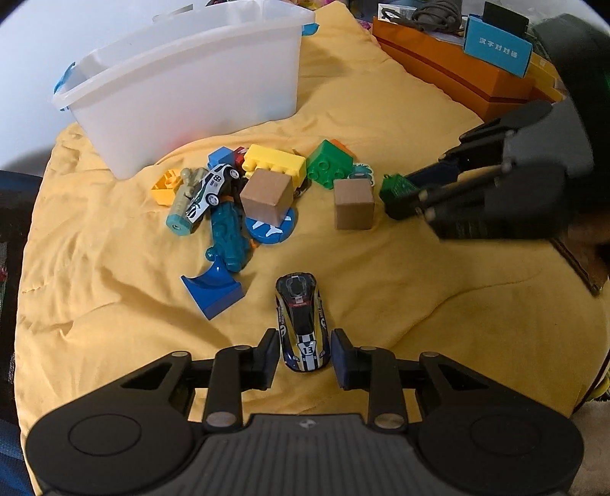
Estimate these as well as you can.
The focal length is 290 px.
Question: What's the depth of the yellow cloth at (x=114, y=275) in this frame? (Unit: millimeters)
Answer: 196 mm.

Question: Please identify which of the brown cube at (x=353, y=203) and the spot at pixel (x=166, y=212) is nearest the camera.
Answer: The brown cube at (x=353, y=203).

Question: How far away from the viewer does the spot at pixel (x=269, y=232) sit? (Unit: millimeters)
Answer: 206 mm.

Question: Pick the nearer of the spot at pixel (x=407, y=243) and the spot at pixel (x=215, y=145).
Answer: The spot at pixel (x=407, y=243).

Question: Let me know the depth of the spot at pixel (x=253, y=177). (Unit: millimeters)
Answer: 197 mm.

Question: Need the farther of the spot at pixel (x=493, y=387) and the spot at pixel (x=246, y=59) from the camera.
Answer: The spot at pixel (x=246, y=59).

